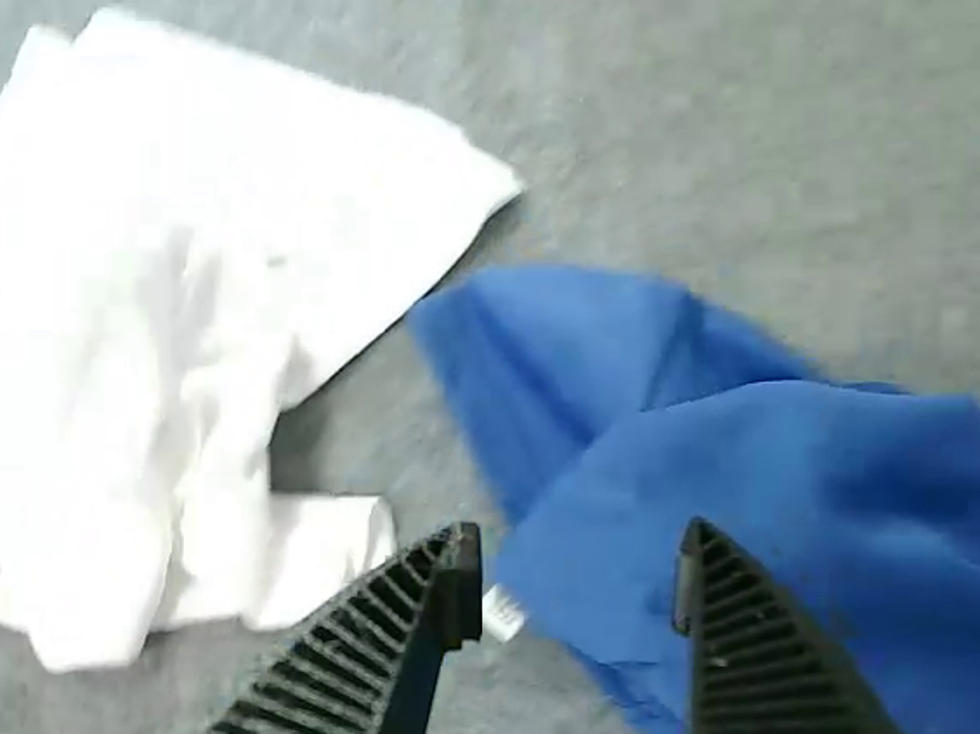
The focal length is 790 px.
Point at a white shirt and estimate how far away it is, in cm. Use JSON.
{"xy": [179, 332], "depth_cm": 26.1}
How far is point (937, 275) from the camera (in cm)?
27.3
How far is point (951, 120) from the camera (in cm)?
28.6
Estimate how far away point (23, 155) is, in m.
0.31
